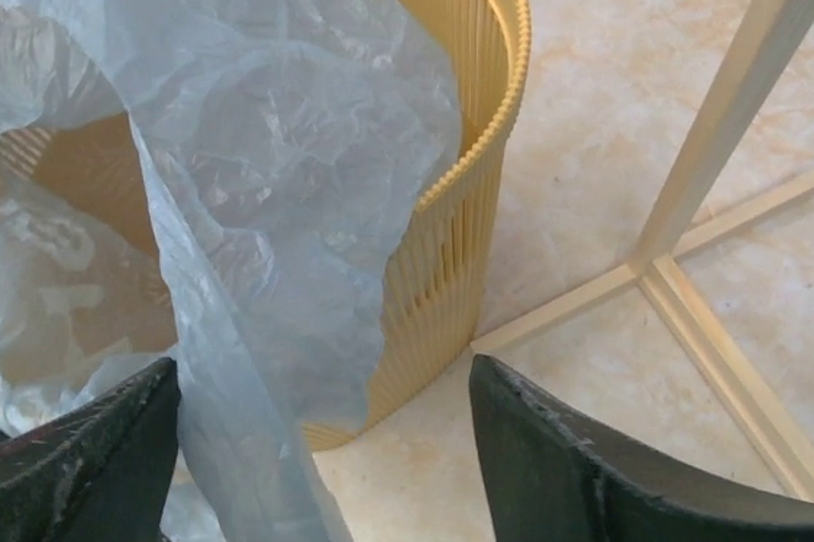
Is the part of the wooden rack located at (720, 123) lost if only the right half of the frame is kept?
No.
The trash bag located at (73, 302) sits toward which compass direction, west or east, if this photo was taken with the camera level and looking north?
West.
